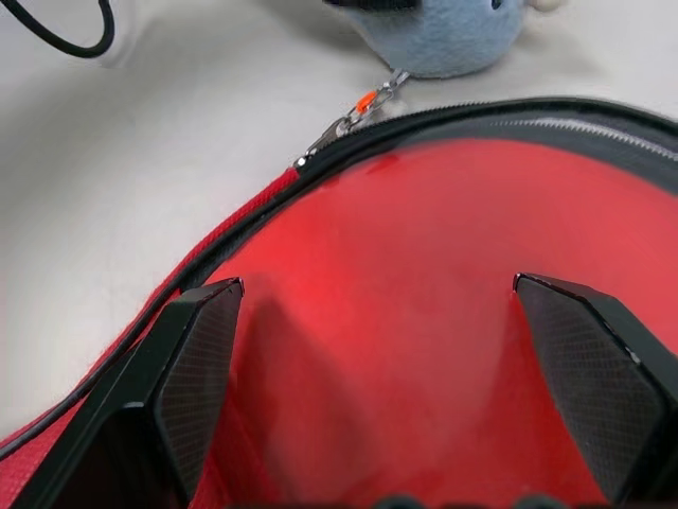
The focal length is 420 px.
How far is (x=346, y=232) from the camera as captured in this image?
0.12 meters

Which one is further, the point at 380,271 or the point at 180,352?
the point at 380,271

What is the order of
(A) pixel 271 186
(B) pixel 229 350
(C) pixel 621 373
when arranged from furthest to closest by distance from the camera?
1. (A) pixel 271 186
2. (B) pixel 229 350
3. (C) pixel 621 373

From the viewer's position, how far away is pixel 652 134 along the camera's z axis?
0.14m

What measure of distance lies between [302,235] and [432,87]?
9.2cm

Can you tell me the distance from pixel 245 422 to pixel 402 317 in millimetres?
46

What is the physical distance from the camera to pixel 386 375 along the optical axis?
10.2cm

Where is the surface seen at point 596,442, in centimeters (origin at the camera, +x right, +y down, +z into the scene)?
(4.6, 3.3, 7.2)

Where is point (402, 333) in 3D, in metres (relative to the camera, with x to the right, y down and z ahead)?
(0.017, 0.020, 0.107)

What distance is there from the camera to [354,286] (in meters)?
0.11

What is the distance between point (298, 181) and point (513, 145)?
0.07 metres

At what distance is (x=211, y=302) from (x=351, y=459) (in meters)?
0.05

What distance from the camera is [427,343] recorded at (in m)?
0.10

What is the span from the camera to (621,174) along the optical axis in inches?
4.87

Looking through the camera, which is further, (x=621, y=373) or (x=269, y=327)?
(x=269, y=327)

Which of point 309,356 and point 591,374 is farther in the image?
point 309,356

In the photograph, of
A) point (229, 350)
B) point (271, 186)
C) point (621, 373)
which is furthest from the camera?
point (271, 186)

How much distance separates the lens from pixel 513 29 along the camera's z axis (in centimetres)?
15.6

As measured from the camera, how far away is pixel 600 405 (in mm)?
72

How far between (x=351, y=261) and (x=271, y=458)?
5.4 centimetres

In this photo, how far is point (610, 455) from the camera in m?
0.07

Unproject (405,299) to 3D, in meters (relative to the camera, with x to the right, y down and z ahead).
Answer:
(0.019, 0.012, 0.111)
